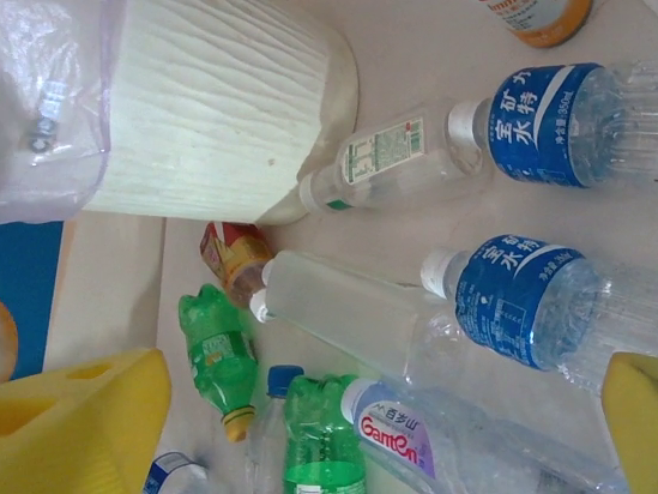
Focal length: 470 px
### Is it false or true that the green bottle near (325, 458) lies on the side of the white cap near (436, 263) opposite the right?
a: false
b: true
b

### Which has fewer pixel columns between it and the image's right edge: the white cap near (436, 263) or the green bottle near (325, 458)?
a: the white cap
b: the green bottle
a

